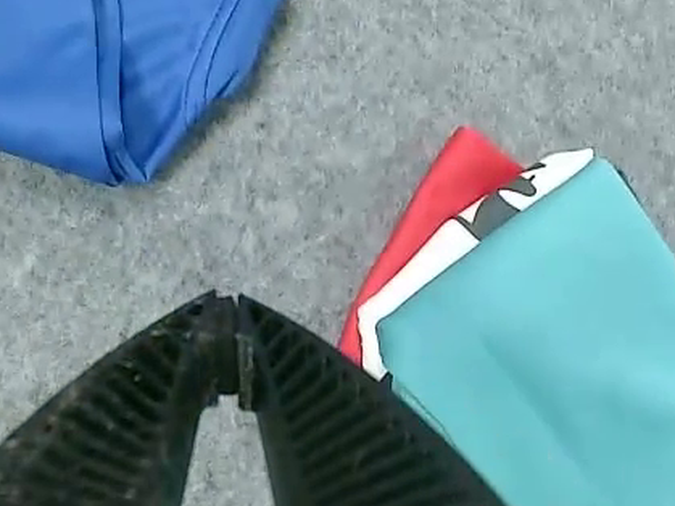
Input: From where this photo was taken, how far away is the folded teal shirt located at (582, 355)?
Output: Roughly 0.275 m from the viewpoint.
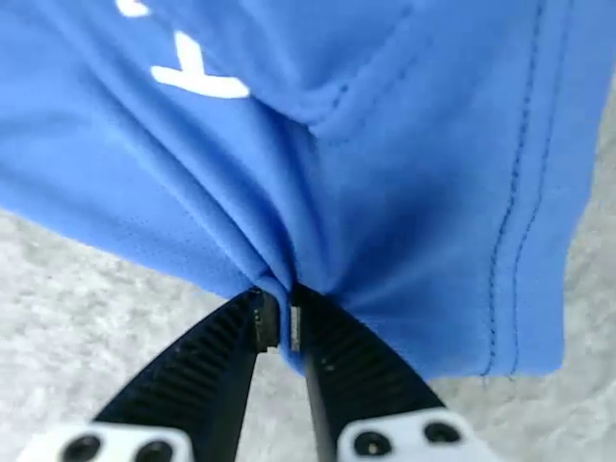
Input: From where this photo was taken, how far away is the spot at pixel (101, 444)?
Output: Roughly 0.073 m from the viewpoint.
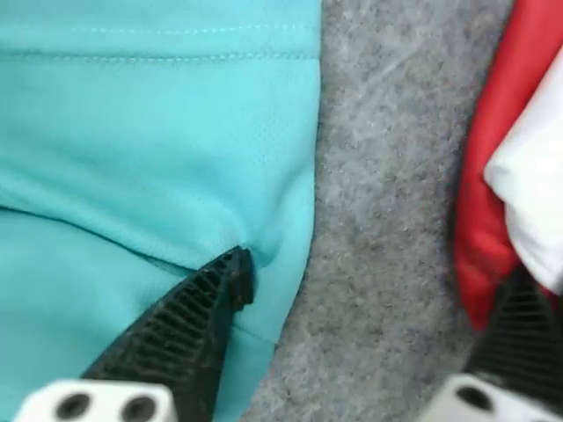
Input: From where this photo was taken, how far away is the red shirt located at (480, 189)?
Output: Roughly 0.111 m from the viewpoint.
